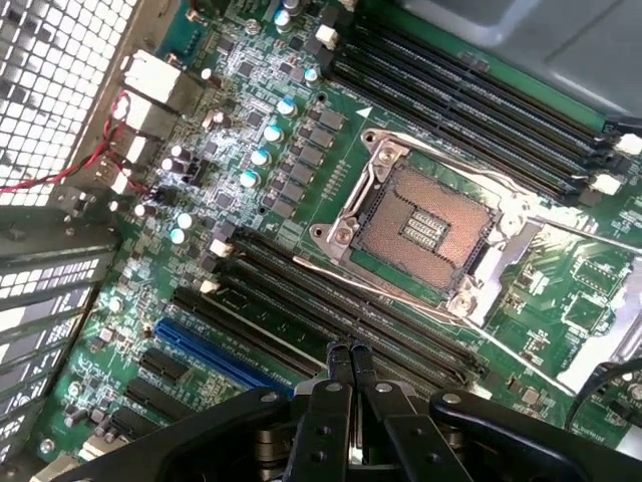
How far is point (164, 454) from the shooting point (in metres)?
0.078

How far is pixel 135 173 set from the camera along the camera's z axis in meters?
0.208

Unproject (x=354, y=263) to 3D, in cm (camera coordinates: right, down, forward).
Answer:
(1.8, 0.9, 20.8)

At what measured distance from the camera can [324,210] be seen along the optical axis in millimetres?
209

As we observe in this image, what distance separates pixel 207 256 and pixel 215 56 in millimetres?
107

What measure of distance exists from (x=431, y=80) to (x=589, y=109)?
77mm

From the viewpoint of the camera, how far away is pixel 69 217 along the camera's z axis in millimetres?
203

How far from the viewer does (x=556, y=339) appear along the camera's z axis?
0.201m

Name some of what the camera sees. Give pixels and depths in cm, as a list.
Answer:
- bare processor socket [421, 226]: 20.3 cm

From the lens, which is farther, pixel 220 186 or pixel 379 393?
pixel 220 186

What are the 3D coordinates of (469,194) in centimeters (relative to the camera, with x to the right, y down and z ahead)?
(7.6, -2.6, 20.1)

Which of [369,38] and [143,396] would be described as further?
[143,396]

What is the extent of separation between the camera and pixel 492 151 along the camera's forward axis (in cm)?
19.3

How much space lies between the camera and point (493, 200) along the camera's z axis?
7.86 inches

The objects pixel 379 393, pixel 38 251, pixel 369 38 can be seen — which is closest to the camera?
pixel 379 393

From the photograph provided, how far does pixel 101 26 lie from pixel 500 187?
0.195m

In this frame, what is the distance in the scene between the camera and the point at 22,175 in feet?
0.535

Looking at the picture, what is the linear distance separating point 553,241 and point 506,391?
8.1cm
